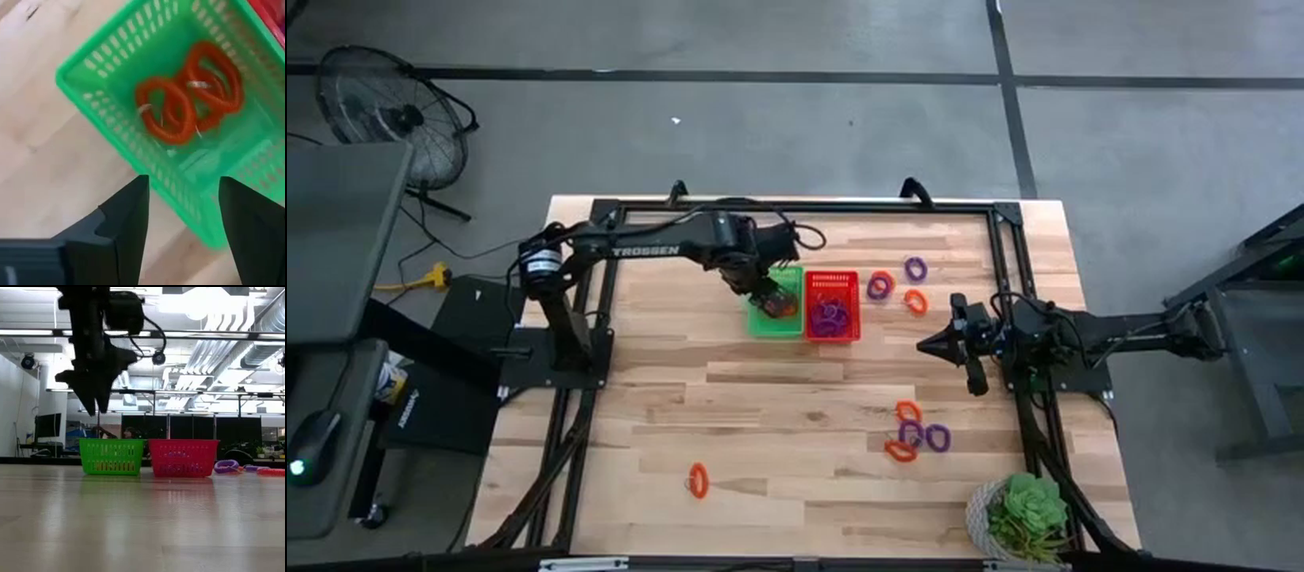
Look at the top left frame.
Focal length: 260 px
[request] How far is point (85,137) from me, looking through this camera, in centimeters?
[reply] I'd say 21.5 cm.
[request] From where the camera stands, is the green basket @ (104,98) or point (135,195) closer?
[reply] Point (135,195) is nearer.
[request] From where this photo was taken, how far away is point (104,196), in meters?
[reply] Its depth is about 0.220 m.
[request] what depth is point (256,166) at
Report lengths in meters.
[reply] About 0.200 m from the camera.
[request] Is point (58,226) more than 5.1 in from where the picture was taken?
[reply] Yes.
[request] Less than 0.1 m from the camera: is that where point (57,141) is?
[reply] No.
